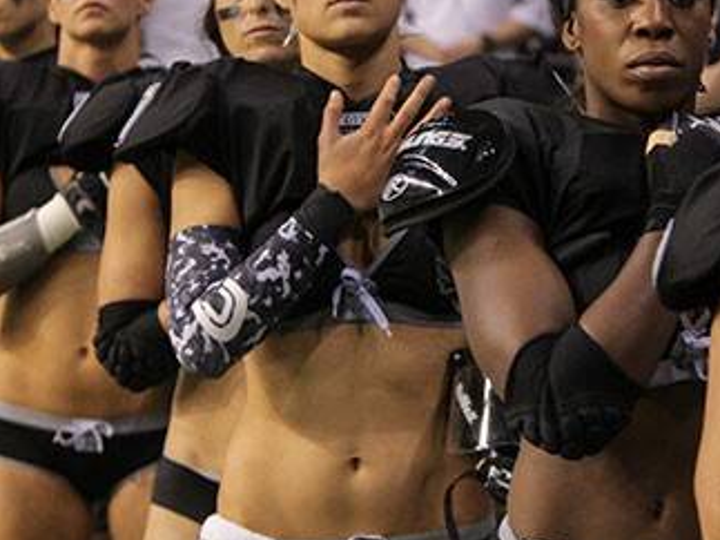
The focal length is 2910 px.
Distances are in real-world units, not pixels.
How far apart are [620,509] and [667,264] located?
91 centimetres

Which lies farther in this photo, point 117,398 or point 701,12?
point 117,398

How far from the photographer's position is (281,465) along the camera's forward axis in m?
4.80

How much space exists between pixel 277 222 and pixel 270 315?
0.31 m

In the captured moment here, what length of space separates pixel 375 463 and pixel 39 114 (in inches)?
71.2

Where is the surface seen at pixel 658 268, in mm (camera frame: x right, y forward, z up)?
(340, 3307, 1)

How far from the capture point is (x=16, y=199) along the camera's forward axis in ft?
20.8

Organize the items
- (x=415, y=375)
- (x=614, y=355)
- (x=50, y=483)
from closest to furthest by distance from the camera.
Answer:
1. (x=614, y=355)
2. (x=415, y=375)
3. (x=50, y=483)

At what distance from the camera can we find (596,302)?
12.9 ft

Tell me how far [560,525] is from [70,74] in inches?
101

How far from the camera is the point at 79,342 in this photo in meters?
6.14

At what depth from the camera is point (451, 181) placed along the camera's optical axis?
4035mm

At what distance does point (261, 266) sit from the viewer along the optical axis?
15.1 ft

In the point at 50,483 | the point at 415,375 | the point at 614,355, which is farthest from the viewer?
the point at 50,483

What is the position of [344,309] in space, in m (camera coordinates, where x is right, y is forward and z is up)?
(-0.03, 4.76, -0.06)

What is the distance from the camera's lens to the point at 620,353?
3853 mm

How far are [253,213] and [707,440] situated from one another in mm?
1781

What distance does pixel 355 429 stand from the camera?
4769 mm

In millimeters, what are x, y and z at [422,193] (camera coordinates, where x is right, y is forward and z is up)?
(87, 4068, 107)

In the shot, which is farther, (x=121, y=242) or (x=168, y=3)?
(x=168, y=3)

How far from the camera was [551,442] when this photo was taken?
3873 mm

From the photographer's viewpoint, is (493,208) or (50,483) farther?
(50,483)

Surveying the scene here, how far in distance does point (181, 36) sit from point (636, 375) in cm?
306
